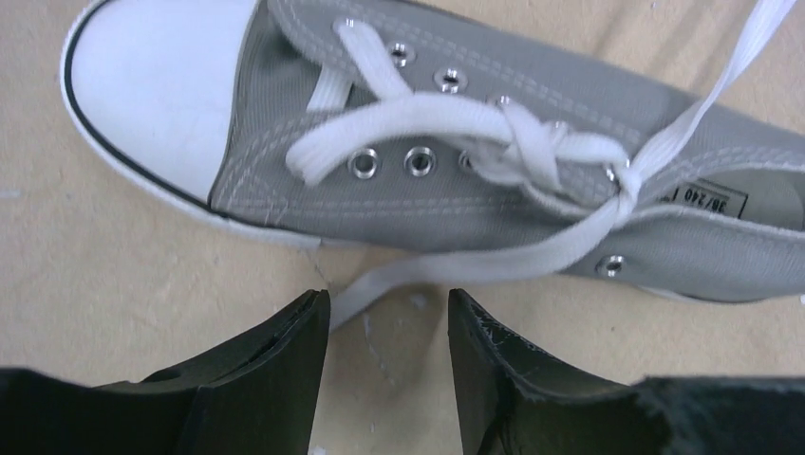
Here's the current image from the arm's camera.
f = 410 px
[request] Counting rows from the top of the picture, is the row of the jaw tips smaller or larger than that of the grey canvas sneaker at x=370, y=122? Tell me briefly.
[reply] The row number is larger for the jaw tips.
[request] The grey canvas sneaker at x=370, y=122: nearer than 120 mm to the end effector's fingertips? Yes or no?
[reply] Yes.
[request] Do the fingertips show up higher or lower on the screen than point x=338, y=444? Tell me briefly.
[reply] In the picture, the fingertips appear higher than point x=338, y=444.
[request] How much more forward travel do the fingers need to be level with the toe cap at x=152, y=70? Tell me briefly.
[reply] The axial distance from the jaws to the toe cap at x=152, y=70 is 2.6 cm.
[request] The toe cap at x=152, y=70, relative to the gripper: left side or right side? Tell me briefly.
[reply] Relative to my fingers, the toe cap at x=152, y=70 is on my left.
